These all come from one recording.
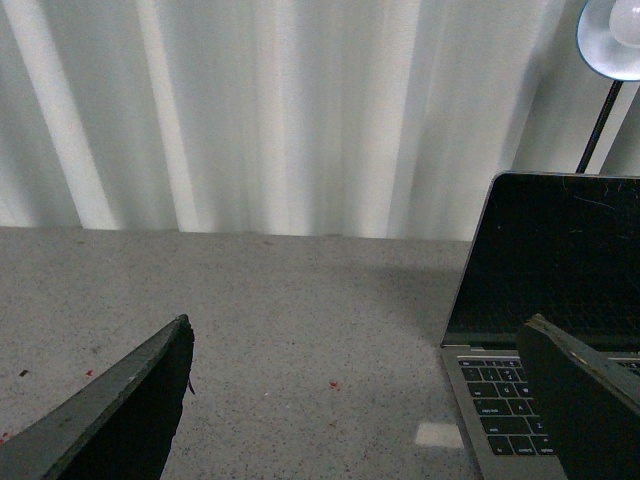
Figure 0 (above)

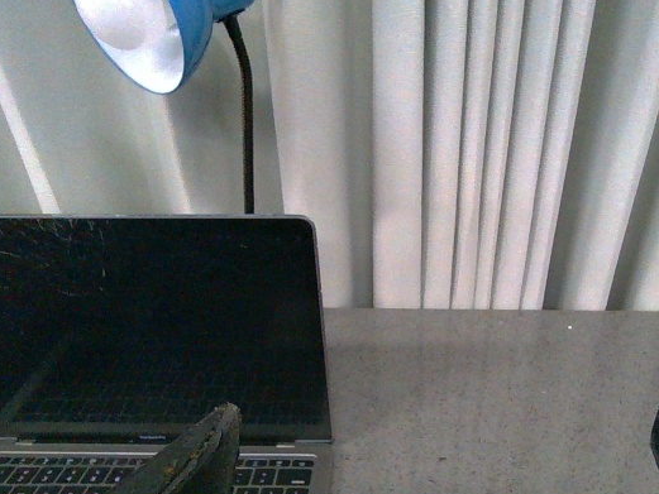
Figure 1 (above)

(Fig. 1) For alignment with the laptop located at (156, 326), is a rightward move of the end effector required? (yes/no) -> no
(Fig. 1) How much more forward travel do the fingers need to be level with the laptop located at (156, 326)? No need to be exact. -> 23 cm
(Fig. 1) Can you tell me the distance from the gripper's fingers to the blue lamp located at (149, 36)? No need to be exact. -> 38 cm
